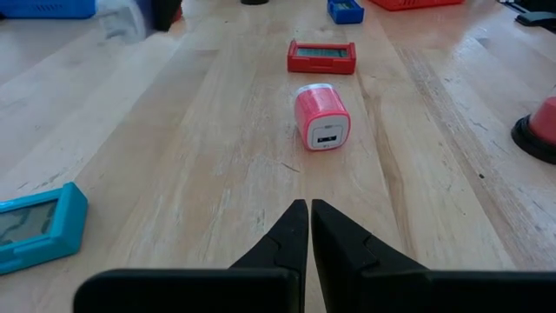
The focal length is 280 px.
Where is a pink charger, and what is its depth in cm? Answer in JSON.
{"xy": [323, 118], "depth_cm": 16.6}
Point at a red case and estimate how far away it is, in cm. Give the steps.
Position in the image: (306, 64)
Endpoints: (287, 55), (355, 58)
Size in pixels = √((355 - 287)² + (58 - 55)²) = 68 px
True size ≈ 6.1 cm
Distance from the camera = focal length × true size / size in pixels = 280 × 6.1 / 68 = 25.1 cm
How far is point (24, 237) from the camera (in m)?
0.128
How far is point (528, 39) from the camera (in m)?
0.306
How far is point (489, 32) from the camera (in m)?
0.324
